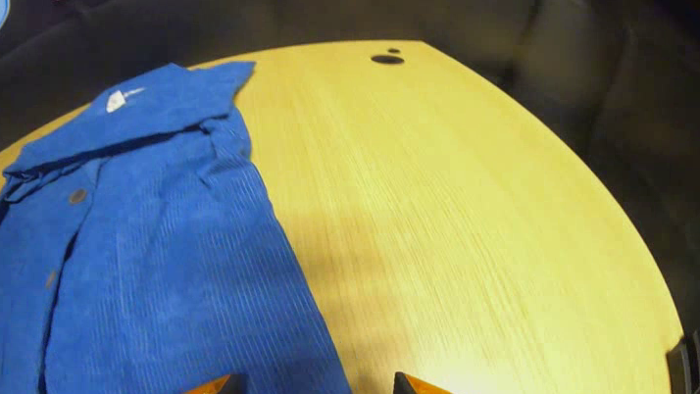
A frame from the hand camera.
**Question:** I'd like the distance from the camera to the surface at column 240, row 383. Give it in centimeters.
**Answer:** It's about 11.4 cm away.

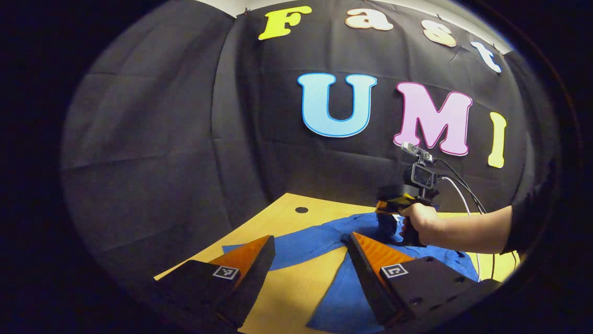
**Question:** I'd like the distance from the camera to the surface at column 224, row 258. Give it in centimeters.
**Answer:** It's about 9.6 cm away.

